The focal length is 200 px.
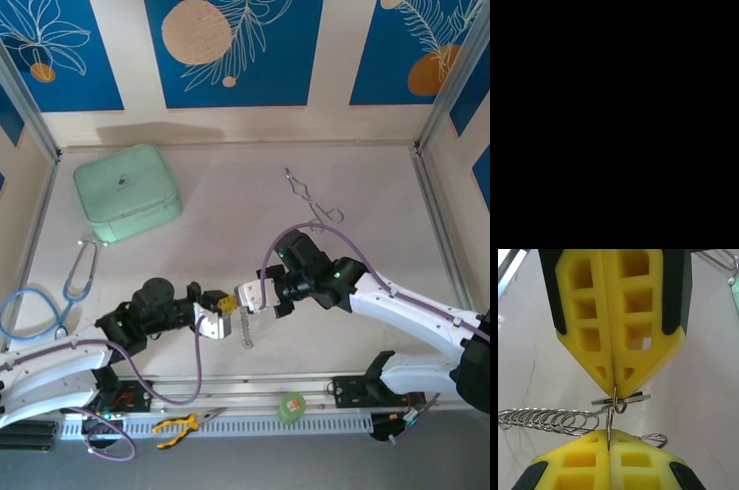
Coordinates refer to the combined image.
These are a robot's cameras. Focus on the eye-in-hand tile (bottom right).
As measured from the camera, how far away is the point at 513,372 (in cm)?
21.2

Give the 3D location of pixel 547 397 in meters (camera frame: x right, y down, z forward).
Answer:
(-0.080, 0.032, 0.220)

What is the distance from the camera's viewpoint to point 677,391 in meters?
0.299

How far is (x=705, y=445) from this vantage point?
0.295 metres

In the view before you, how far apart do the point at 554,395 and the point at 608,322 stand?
17.4 cm

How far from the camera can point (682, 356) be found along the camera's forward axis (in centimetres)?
32.1

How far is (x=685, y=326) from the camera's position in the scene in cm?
7.0

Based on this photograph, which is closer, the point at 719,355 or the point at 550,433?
the point at 550,433

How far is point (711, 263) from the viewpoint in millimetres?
421

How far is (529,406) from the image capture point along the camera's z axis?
210mm

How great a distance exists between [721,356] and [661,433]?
0.187 meters

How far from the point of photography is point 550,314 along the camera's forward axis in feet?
0.808

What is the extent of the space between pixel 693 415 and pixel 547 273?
286 millimetres

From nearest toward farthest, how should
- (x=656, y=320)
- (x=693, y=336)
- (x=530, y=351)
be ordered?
(x=656, y=320)
(x=530, y=351)
(x=693, y=336)

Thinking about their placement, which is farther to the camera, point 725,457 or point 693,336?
point 693,336

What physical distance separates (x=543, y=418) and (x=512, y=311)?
132mm

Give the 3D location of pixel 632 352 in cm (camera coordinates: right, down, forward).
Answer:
(0.5, -0.6, 7.4)

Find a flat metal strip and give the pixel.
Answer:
[636, 398]
